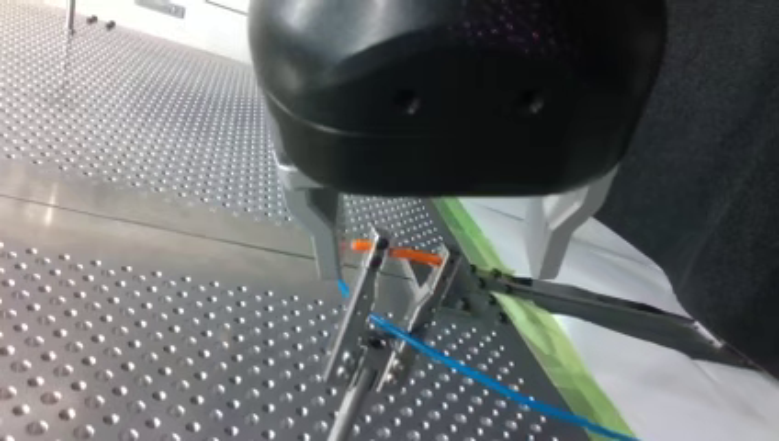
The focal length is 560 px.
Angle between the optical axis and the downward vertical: 68°
